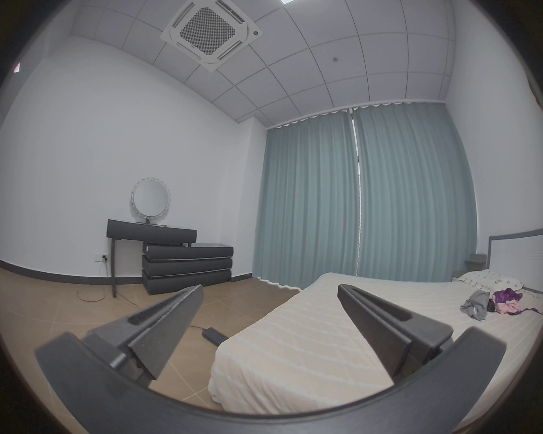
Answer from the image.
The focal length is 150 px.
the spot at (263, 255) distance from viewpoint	242 cm
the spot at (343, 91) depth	161 cm
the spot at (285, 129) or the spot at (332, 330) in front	The spot at (332, 330)
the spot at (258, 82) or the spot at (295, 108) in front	The spot at (258, 82)
